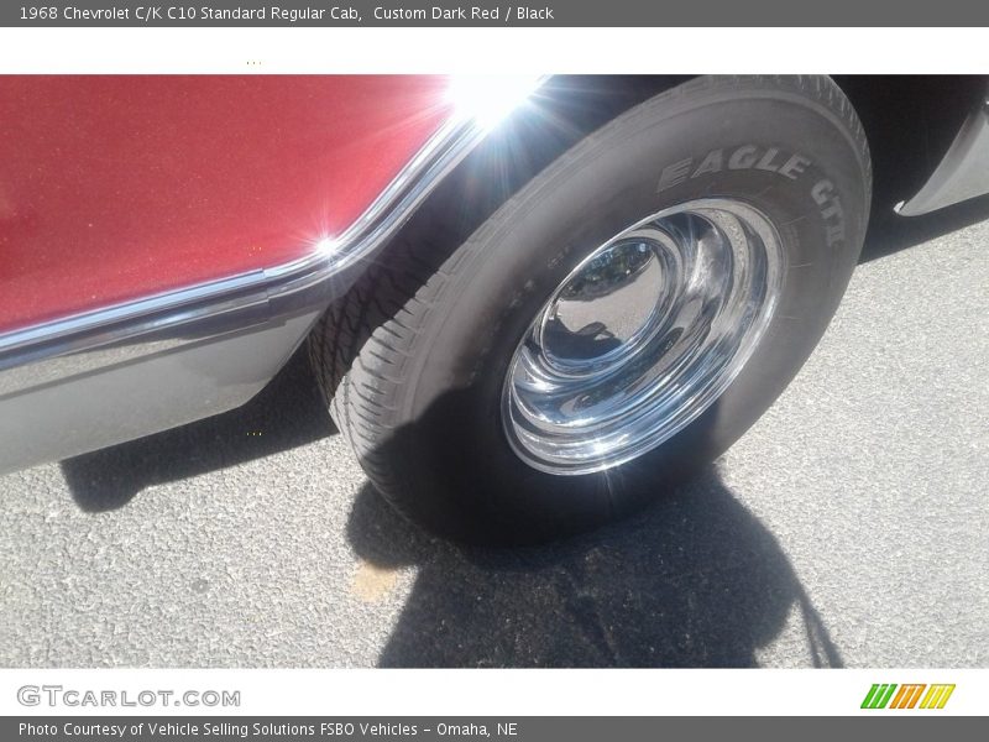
Operator: Which has the larger depth value, the wheel or the point at (101, 163)?
Robot: wheel
Operator: i need the depth for the chrome wheel cover
I need it in cm.
Robot: 162
Operator: I'm wondering how far the chrome wheel cover at (643, 336) is from the wheel at (602, 314). I need it in cm.
Robot: 10
